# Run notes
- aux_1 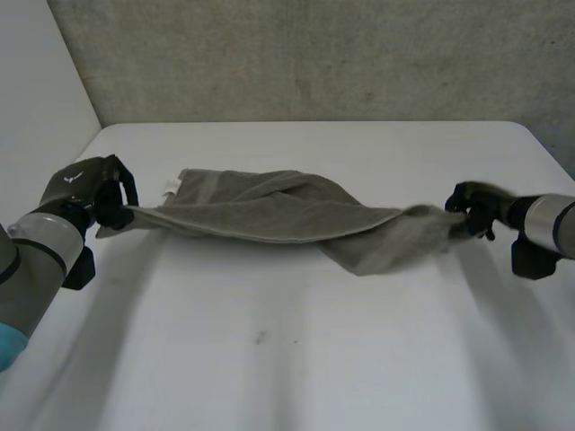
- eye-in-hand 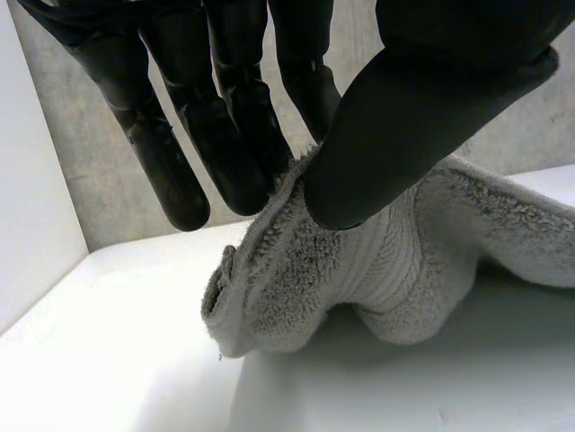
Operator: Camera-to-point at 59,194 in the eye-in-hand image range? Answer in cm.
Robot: 60.0 centimetres
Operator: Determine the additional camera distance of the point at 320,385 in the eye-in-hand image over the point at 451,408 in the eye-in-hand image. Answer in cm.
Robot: 3.5 centimetres
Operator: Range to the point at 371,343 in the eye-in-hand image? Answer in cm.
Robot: 29.2 centimetres
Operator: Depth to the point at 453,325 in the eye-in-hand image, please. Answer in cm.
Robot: 29.6 centimetres
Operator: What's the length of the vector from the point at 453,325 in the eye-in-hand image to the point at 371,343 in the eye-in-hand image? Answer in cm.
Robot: 7.2 centimetres
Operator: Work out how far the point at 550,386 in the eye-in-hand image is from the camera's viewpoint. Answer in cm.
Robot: 22.7 centimetres
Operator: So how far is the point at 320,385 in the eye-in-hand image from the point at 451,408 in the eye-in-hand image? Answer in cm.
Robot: 8.8 centimetres
